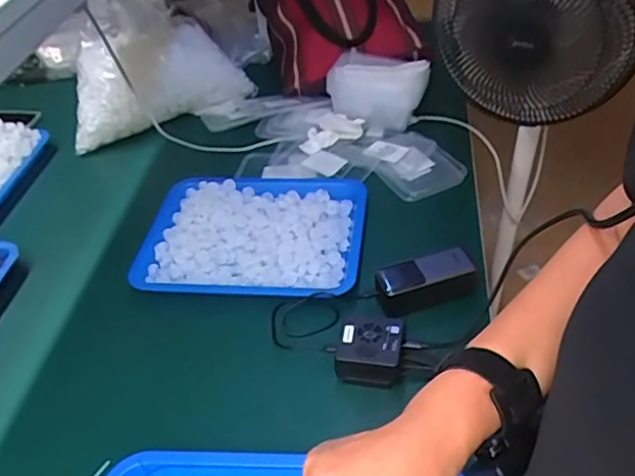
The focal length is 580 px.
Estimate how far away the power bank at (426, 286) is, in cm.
77.6
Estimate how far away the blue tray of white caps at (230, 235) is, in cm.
87.0
